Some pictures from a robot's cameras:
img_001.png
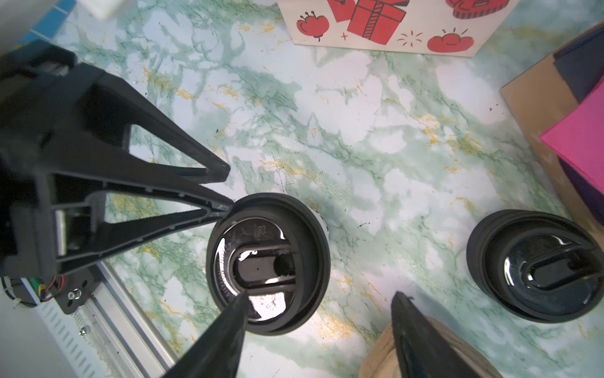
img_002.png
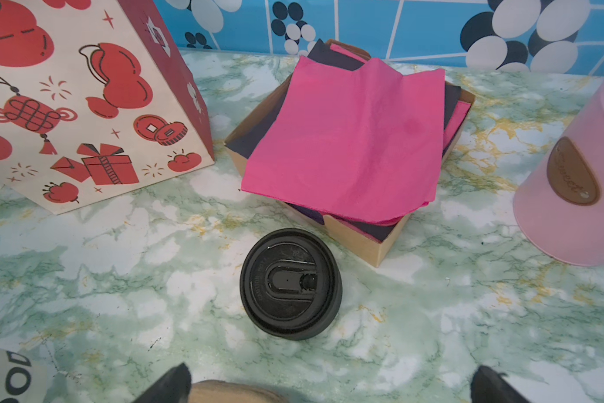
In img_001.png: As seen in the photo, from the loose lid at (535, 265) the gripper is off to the left.
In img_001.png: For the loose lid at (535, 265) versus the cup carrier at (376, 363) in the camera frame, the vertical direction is up.
